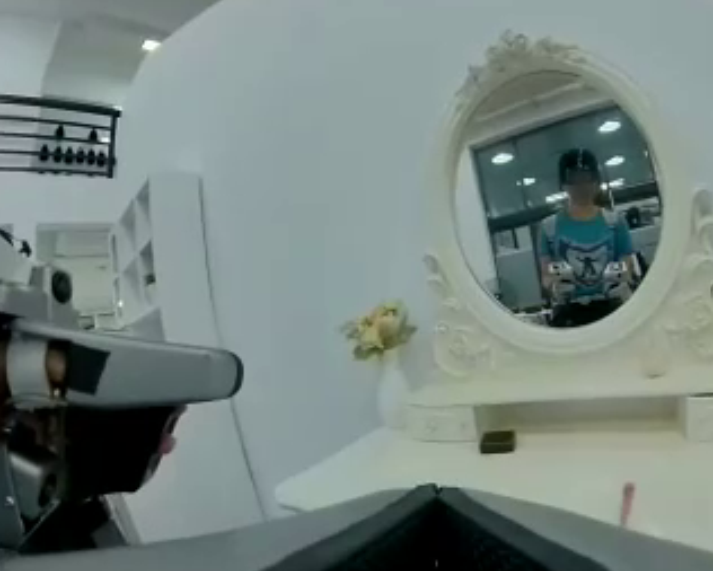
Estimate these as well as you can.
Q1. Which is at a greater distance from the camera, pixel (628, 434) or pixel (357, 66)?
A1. pixel (357, 66)

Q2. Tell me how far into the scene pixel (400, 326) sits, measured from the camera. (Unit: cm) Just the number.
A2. 83.2

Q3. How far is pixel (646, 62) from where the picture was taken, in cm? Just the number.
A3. 45.9

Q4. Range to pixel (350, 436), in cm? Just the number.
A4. 104.4

